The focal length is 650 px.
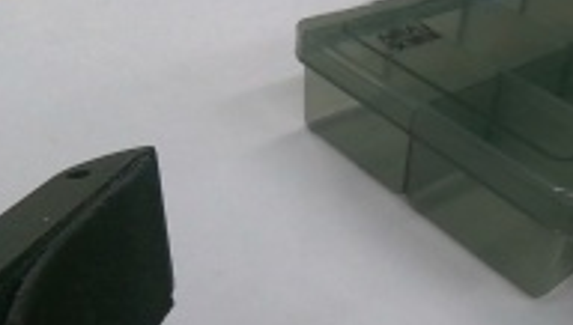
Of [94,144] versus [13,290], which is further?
[94,144]

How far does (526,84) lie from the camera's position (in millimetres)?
220

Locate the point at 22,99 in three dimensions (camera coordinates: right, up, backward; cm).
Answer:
(-10.7, 2.6, -29.5)

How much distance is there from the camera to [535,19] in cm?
30.0

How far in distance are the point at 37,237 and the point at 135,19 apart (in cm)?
30.6

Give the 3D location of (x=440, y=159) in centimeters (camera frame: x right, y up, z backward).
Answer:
(5.1, 0.1, -21.2)

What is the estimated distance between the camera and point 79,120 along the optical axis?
28.3 centimetres

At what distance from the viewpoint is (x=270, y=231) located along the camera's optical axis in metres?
0.228

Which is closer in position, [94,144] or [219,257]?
[219,257]

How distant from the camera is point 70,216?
0.249 feet

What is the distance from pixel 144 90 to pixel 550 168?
0.186 m

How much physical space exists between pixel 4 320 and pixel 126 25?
1.004 ft

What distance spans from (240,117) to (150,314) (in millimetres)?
199

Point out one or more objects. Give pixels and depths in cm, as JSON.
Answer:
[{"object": "box", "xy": [556, 105], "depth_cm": 20.9}]

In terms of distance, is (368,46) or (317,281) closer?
(317,281)

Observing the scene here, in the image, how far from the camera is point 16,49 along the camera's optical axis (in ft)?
1.088

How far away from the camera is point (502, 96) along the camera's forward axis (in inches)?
8.47

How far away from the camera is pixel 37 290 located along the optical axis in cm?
6.9
